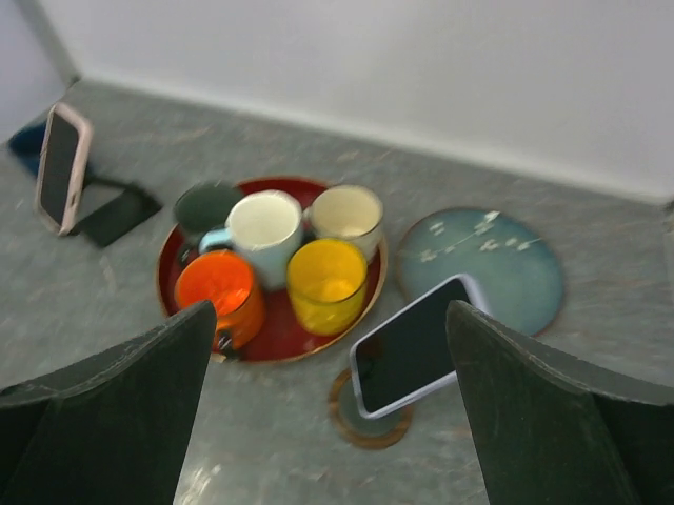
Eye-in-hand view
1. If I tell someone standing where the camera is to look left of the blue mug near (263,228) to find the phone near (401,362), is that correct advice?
no
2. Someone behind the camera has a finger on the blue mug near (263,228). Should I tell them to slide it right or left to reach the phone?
right
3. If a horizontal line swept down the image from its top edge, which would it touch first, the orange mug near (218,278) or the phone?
the orange mug
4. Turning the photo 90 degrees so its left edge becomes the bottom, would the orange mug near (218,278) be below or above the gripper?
below
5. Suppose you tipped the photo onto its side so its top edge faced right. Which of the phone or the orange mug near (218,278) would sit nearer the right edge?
the orange mug
